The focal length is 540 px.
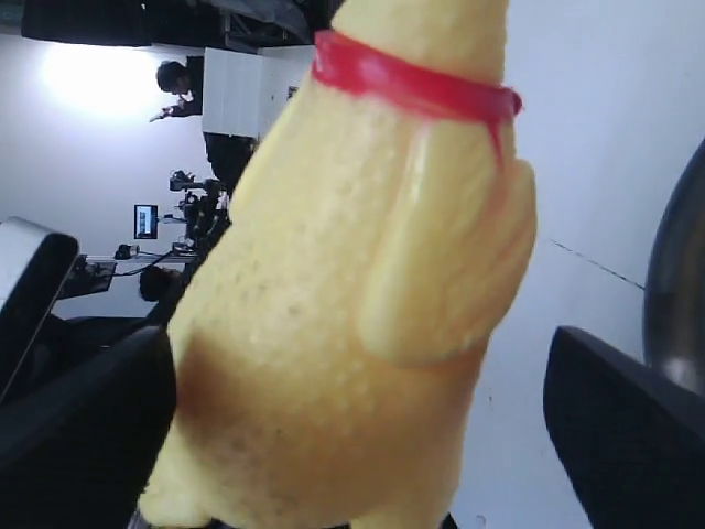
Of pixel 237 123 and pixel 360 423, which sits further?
pixel 237 123

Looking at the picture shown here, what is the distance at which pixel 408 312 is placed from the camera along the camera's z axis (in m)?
0.092

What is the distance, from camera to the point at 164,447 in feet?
0.378

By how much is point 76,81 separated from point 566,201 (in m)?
4.290

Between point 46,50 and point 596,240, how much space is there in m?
4.447

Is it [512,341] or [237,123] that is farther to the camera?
[237,123]

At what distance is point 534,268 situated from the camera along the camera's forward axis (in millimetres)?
421

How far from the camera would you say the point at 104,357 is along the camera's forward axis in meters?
0.101

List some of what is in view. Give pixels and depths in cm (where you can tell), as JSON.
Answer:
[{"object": "red collar", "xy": [408, 83]}, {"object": "chicken", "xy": [364, 310], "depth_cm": 9.4}]

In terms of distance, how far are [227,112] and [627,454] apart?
9.029ft

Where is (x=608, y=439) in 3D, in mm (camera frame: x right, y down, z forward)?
(44, 33, 93)

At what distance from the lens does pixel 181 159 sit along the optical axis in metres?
4.109

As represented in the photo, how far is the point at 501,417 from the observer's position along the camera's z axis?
45.5 centimetres

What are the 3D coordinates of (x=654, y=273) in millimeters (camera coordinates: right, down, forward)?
(164, 16, 296)

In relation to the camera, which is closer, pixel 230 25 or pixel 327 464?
pixel 327 464

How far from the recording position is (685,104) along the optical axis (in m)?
0.297

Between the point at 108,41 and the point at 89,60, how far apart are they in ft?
0.653

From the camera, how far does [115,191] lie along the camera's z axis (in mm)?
4051
